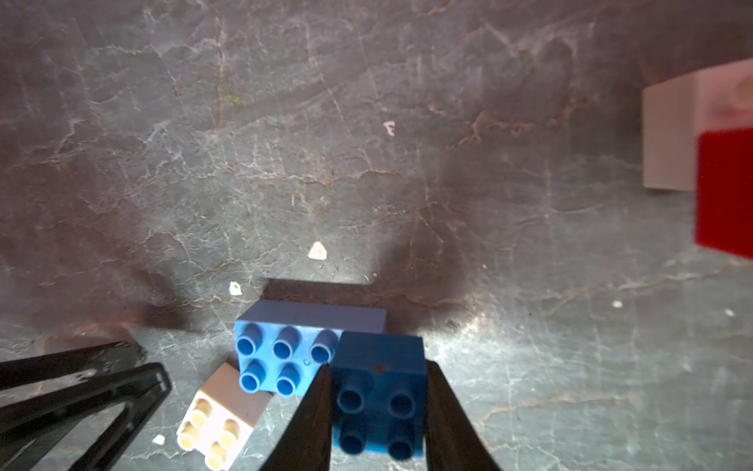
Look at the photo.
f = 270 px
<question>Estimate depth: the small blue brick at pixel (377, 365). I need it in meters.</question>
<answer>About 0.09 metres</answer>
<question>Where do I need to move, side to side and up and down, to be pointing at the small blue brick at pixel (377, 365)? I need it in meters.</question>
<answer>0.00 metres to the right; 0.01 metres up</answer>
